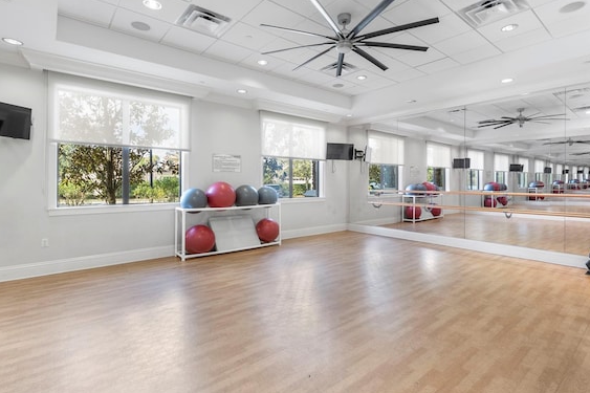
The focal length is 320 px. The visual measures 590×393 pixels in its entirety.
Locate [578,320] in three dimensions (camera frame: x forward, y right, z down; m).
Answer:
(3.08, 2.85, 1.24)

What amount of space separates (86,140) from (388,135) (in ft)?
21.2

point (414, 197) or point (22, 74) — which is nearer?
point (22, 74)

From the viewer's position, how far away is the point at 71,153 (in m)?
5.28

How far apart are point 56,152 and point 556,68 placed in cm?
782

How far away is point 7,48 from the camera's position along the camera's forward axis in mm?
4462

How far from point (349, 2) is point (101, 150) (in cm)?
461

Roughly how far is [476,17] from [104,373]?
532 centimetres

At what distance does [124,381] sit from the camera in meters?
2.30

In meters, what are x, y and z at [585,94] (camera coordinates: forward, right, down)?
(4.92, 4.79, -1.68)

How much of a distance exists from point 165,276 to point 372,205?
17.8 ft

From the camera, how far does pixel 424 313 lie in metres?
3.30

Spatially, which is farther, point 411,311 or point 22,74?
point 22,74

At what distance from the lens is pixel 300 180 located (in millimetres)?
8039

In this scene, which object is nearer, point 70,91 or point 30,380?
point 30,380

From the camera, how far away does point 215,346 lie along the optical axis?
275cm

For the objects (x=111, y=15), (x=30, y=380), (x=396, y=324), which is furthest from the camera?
(x=111, y=15)

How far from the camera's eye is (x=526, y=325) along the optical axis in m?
3.00

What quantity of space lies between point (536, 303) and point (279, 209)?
479cm

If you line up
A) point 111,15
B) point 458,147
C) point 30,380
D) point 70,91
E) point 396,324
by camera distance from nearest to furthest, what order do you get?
point 30,380 < point 396,324 < point 111,15 < point 70,91 < point 458,147

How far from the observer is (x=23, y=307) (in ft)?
12.1

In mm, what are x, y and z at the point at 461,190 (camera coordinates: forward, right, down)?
(6566, 3561, -139)

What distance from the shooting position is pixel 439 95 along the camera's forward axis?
6.22 metres
